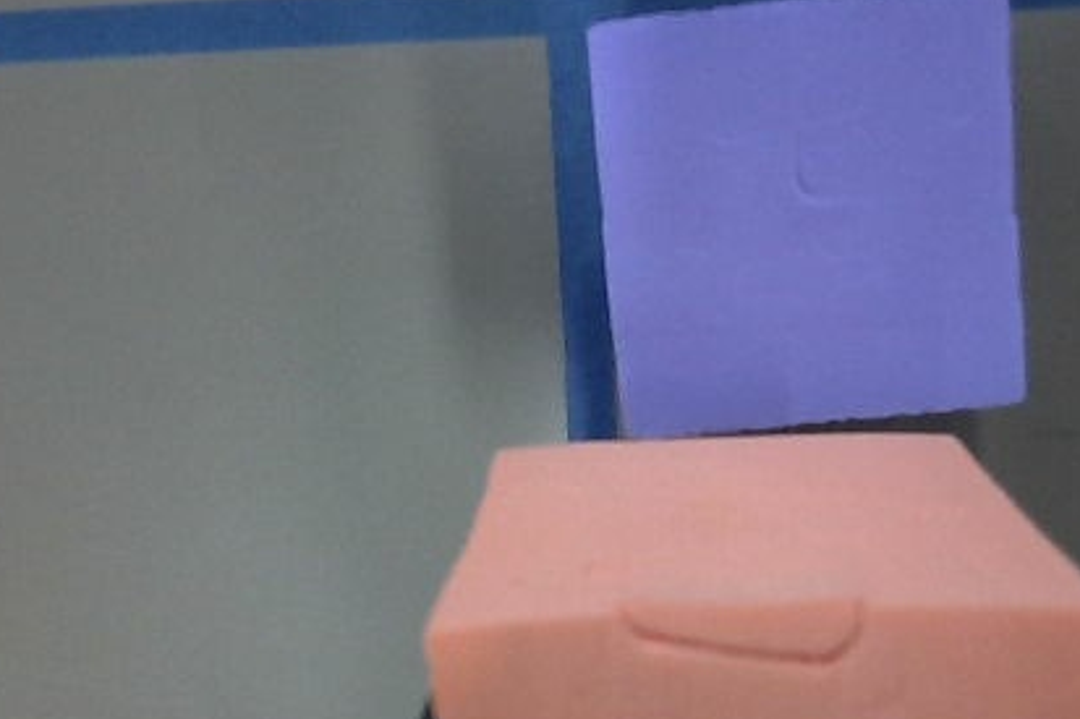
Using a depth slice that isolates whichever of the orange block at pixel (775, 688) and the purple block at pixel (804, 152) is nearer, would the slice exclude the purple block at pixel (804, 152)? yes
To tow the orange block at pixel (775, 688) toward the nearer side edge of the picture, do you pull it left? no
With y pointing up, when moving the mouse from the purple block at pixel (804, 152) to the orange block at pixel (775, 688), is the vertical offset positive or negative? negative
